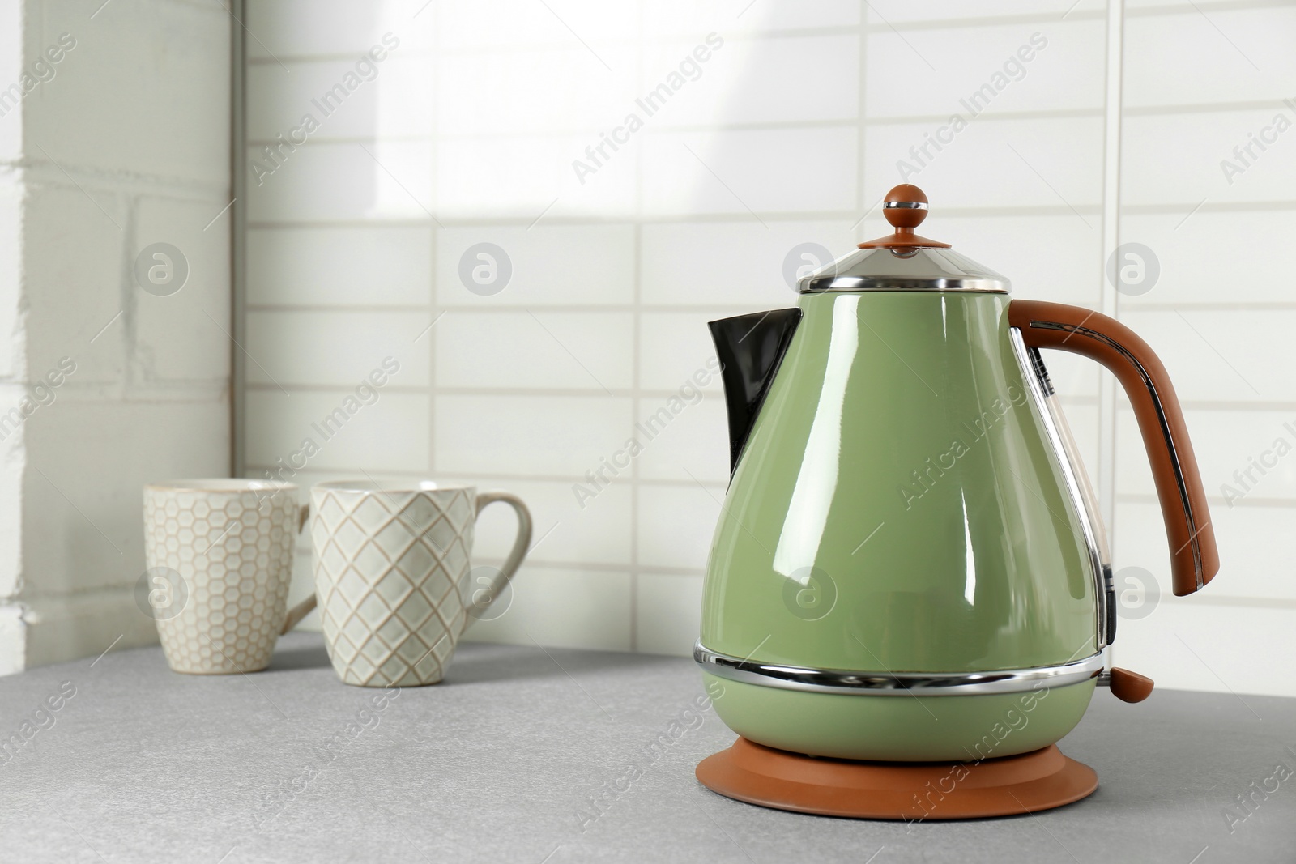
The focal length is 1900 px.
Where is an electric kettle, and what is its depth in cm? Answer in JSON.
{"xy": [922, 526], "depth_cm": 79.3}
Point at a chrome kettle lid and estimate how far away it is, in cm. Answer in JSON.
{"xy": [904, 258], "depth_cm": 83.2}
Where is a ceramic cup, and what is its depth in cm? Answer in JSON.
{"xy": [402, 574], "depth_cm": 103.2}
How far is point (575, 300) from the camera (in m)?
1.169
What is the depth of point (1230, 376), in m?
1.040
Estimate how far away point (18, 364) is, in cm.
108.2
